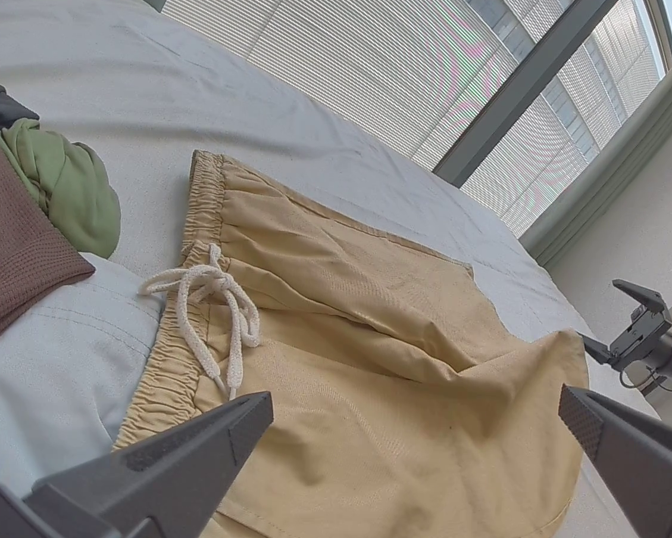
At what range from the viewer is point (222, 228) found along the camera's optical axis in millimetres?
245

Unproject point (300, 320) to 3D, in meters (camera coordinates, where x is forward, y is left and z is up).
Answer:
(0.244, 0.028, -0.040)

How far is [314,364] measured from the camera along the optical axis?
225 mm

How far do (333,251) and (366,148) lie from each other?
694 millimetres

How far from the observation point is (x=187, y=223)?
0.24 m

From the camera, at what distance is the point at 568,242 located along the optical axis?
1621 millimetres

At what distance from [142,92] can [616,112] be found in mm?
2171

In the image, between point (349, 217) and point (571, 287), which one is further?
point (571, 287)

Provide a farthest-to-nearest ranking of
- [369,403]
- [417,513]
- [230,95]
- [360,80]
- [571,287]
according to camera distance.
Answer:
[571,287], [360,80], [230,95], [369,403], [417,513]

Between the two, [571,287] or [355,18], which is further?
[571,287]

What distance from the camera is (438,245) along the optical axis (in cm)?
58.5

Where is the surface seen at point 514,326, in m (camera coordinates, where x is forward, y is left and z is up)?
(0.508, -0.326, -0.113)

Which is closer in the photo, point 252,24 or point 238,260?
point 238,260

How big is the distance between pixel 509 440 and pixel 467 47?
1.37 m

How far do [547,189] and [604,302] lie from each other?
81.1 centimetres

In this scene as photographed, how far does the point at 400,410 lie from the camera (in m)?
0.24

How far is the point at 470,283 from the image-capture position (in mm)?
490

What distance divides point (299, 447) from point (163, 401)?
78 millimetres

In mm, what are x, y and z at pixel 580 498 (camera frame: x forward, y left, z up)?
(246, -269, -287)

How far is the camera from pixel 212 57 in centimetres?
65.2

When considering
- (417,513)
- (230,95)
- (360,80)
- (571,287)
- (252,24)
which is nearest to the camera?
(417,513)

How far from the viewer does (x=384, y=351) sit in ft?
0.82

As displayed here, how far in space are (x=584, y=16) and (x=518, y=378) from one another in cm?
161.1
